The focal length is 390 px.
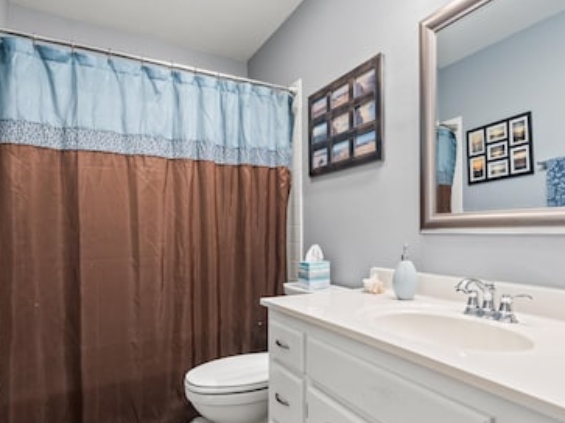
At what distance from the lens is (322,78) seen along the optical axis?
6.78ft

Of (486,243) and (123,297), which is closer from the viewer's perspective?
(486,243)

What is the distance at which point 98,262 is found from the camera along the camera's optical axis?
1896 millimetres

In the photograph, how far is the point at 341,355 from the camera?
1.00 m

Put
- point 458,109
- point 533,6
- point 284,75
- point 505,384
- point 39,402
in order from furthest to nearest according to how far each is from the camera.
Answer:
1. point 284,75
2. point 39,402
3. point 458,109
4. point 533,6
5. point 505,384

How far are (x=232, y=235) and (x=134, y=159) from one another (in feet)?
2.06

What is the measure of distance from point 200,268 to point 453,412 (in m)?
1.62

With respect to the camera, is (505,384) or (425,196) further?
(425,196)

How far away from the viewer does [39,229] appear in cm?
180

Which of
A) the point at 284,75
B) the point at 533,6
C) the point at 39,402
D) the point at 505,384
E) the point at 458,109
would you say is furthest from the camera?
the point at 284,75

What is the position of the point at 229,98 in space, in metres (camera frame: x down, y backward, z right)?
(-0.62, -2.21, -0.28)

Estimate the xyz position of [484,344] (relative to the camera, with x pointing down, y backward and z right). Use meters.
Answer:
(0.36, -0.99, 0.55)

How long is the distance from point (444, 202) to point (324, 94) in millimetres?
967

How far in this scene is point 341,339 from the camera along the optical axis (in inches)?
39.7

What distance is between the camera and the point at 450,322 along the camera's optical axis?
109 cm

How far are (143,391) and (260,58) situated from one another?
218cm

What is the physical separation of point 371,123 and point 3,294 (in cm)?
172

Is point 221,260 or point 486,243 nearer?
point 486,243

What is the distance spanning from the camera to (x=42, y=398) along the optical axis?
177 cm

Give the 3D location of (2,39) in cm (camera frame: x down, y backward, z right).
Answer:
(-72, -179, -117)

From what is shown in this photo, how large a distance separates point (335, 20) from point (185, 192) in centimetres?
115

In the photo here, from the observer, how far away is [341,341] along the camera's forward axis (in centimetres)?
101

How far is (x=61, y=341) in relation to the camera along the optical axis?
1827 mm
